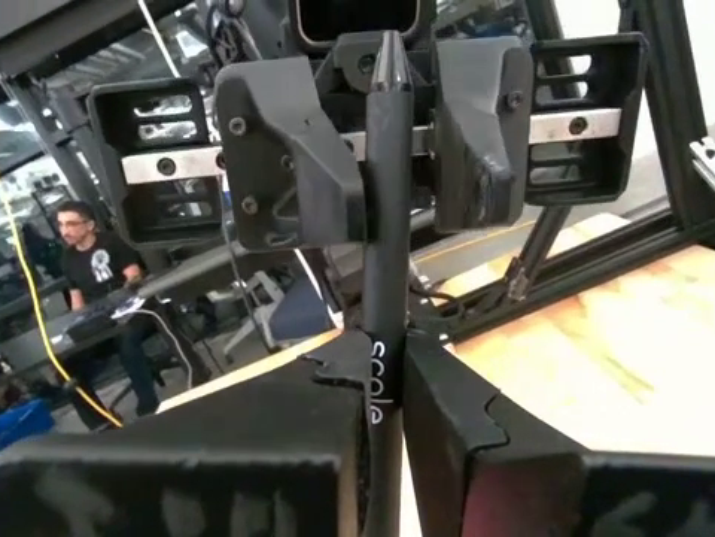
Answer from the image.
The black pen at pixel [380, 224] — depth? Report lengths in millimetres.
107
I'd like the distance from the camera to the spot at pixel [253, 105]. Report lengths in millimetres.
144
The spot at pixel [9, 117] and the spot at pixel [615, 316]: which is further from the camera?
spot at pixel [9, 117]
